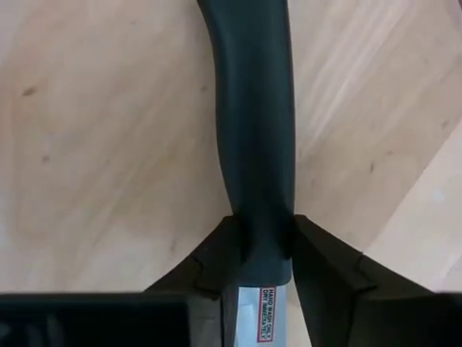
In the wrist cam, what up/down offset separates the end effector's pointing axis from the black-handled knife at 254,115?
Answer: Up by 1.6in
